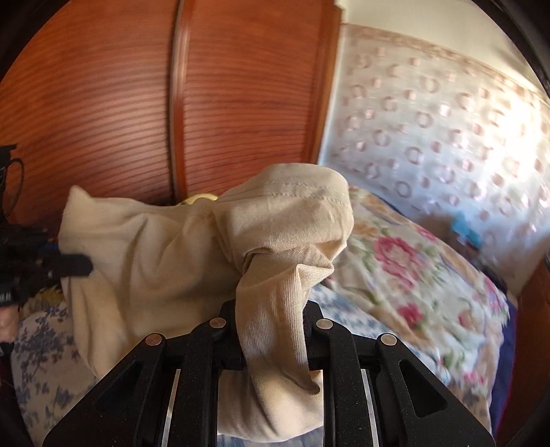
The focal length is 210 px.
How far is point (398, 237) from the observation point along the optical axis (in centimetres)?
87.2

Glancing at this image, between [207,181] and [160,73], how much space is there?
44.4 cm

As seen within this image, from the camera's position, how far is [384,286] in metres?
0.627

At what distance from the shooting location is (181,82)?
499mm

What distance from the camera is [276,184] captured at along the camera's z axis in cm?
10.0

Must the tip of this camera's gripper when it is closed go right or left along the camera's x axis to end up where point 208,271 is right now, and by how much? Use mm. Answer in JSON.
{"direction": "left", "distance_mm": 35}

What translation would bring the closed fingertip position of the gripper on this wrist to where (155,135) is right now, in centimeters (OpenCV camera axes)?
(-37.6, -33.8, 44.7)

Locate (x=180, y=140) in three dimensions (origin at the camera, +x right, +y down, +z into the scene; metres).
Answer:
(-0.293, -0.290, 0.613)

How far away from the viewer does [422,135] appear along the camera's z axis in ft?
4.002

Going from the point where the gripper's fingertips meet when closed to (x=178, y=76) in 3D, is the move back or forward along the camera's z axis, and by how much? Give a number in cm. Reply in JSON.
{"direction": "forward", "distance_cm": 34.9}

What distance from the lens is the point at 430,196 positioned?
1343mm

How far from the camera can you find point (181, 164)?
0.662 m

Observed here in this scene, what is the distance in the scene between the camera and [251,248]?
88mm

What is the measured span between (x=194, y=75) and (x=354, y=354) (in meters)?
0.741

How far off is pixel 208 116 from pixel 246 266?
700 mm

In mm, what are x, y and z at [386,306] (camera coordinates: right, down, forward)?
(359, 241, 550)

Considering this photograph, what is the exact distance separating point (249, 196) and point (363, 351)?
8.5cm

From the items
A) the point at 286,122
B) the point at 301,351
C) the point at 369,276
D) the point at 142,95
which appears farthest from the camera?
the point at 286,122

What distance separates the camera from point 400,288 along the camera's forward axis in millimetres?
625

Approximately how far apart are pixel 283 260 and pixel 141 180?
721mm

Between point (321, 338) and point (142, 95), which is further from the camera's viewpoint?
point (142, 95)

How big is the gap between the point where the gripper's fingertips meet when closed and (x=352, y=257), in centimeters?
67.4

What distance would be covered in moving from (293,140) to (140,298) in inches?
39.53

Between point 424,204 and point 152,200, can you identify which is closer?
point 152,200

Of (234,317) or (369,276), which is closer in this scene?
(234,317)

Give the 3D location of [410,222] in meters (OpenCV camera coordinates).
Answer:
(0.766, -0.031, 0.968)

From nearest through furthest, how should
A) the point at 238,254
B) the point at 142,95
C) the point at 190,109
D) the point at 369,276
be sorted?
the point at 238,254, the point at 142,95, the point at 190,109, the point at 369,276
